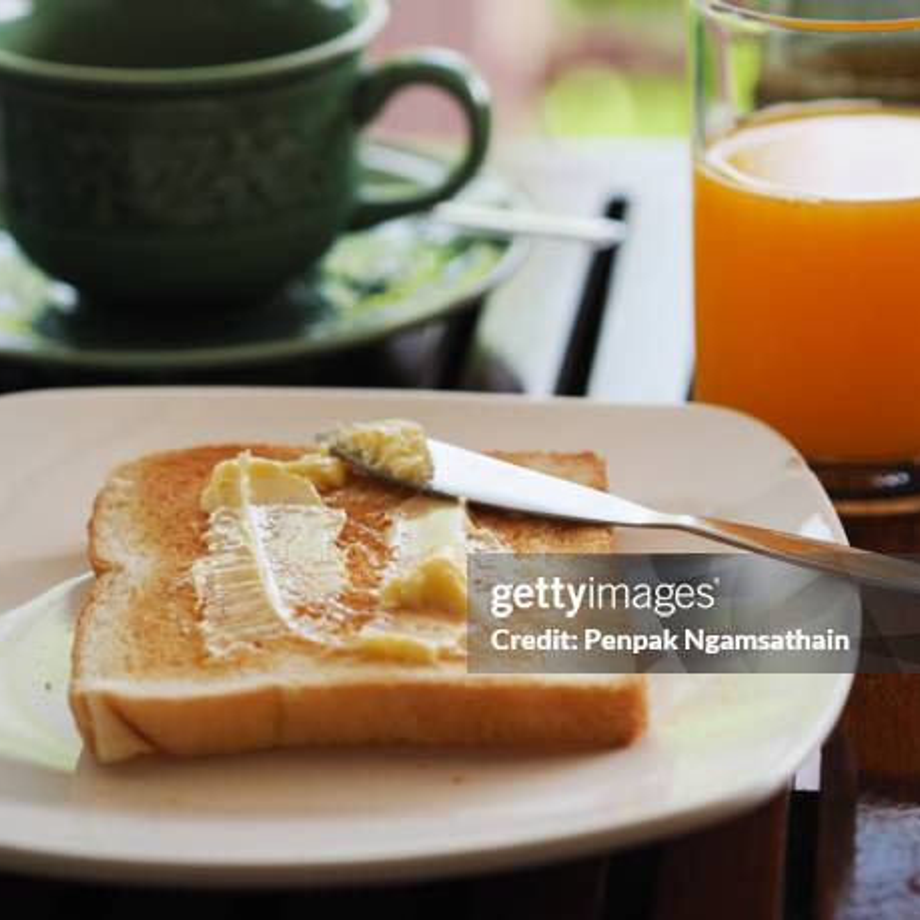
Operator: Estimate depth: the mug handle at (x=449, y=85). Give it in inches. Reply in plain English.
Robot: The estimated depth of the mug handle at (x=449, y=85) from the camera is 24.8 inches.
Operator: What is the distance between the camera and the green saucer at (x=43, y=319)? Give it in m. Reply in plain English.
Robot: From where the picture was taken, the green saucer at (x=43, y=319) is about 0.621 metres away.
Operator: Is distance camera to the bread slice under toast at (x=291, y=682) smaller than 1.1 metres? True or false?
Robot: true
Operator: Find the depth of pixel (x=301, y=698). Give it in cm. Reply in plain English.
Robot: Pixel (x=301, y=698) lies at roughly 44.1 centimetres from the camera.
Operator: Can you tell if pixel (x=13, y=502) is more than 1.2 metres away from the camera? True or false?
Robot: false
